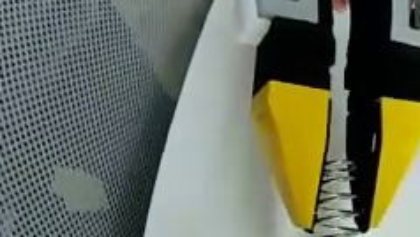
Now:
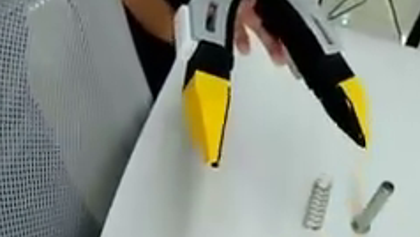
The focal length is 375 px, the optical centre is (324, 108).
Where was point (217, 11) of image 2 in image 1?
moved
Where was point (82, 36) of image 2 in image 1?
out of view
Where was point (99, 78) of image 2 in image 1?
out of view
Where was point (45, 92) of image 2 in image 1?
out of view
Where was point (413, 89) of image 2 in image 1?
out of view
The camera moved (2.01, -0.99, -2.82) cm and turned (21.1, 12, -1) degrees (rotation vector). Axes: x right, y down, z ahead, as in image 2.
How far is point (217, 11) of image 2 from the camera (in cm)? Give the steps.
Same point in image 1: it moved, so can't triangulate
Depth by eye: about 21.1 cm
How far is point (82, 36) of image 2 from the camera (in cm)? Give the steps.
Same point in image 1: out of view, so can't triangulate
Depth by eye: about 24.3 cm
